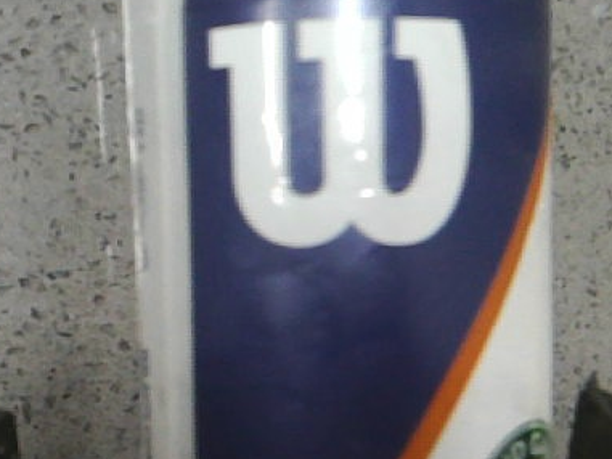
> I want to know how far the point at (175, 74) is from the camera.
approximately 8.5 centimetres
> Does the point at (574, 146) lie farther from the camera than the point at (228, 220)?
yes
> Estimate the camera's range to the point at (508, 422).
approximately 8.8 centimetres
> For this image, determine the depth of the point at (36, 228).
approximately 16.0 centimetres
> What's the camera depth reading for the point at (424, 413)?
approximately 8.4 centimetres
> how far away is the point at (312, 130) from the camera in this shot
approximately 8.0 centimetres
